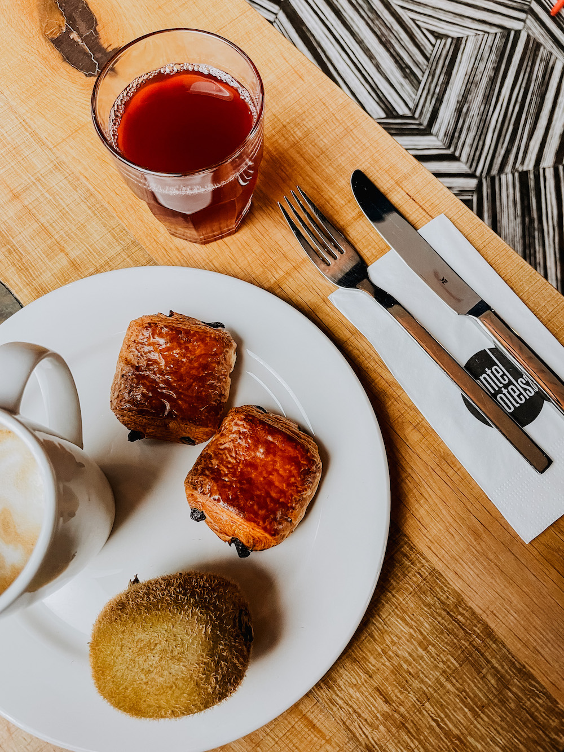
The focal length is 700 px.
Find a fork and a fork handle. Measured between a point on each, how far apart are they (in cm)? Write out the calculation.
Fork: pixel (357, 278), depth ≈ 36.7 cm
Fork handle: pixel (462, 381), depth ≈ 35.3 cm
Difference across the image ≈ 7.4 cm
Depth difference = 36.7 - 35.3 = 1.4 cm
Total distance = sqrt(difference across the image^2 + depth difference^2) = sqrt(7.4^2 + 1.4^2) = 7.5 cm
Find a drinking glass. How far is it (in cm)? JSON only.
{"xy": [211, 183], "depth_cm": 32.1}
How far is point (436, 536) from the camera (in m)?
0.346
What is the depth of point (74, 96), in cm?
39.3
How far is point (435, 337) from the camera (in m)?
0.363
